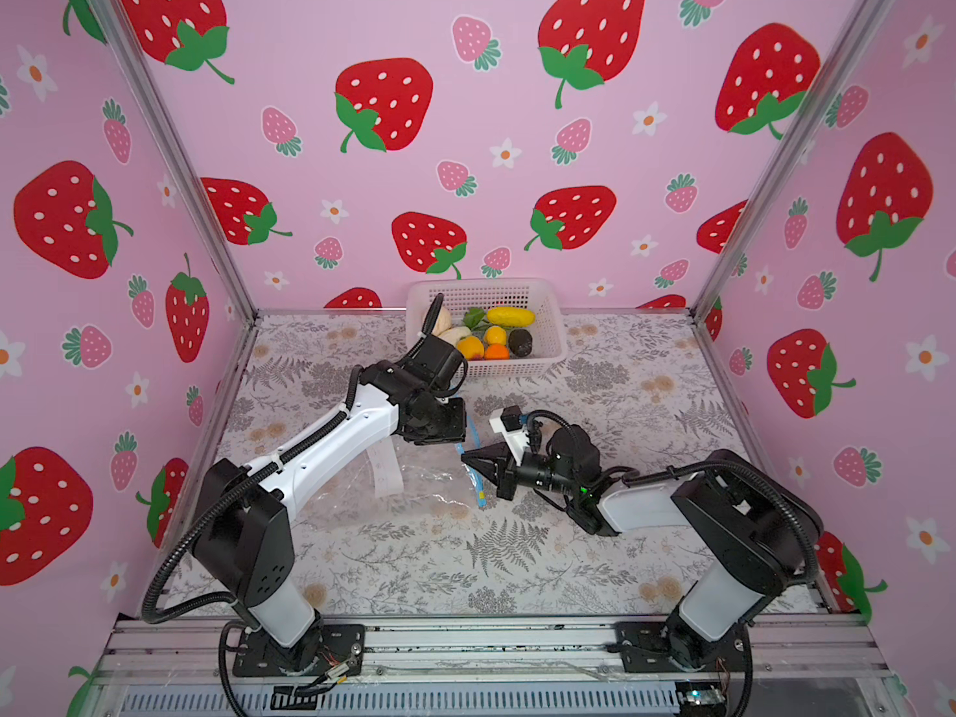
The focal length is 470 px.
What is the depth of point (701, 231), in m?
1.103
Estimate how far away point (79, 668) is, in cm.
71.4
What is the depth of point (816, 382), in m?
0.879
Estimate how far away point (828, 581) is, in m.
0.868
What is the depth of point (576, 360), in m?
1.142
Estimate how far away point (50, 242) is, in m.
0.659
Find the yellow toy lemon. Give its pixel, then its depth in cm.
(495, 336), 113.6 cm
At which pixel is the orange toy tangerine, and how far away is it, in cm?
(495, 351), 110.8 cm
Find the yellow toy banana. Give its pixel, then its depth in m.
(505, 316), 1.168 m
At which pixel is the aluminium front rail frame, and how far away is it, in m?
(822, 664), 0.742 m
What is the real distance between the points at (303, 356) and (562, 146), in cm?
75.0
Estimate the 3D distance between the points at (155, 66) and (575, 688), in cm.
123.7
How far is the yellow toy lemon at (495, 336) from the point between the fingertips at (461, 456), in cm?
39.1
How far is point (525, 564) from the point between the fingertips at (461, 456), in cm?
22.9
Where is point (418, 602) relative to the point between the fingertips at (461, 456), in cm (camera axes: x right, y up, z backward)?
-7.5, -24.4, 2.1
